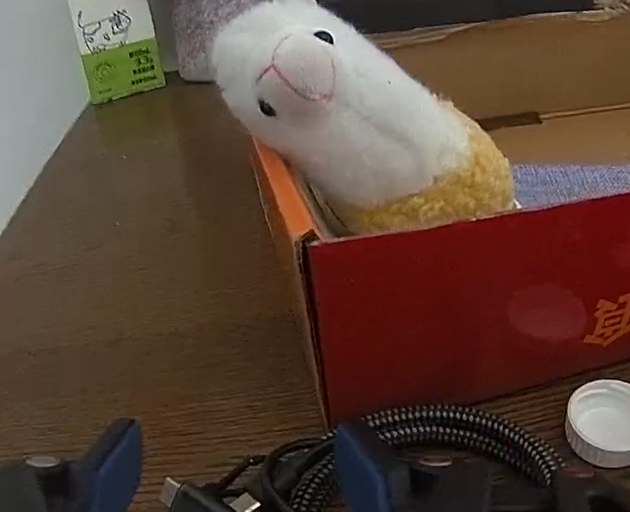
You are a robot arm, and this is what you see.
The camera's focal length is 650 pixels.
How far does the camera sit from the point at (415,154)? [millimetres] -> 202 mm
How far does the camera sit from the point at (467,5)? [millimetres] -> 541 mm
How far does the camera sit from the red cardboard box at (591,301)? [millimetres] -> 187 mm
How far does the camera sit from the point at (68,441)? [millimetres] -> 209 mm
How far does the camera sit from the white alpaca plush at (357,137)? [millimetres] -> 194 mm
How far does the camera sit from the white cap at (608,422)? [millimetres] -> 180 mm
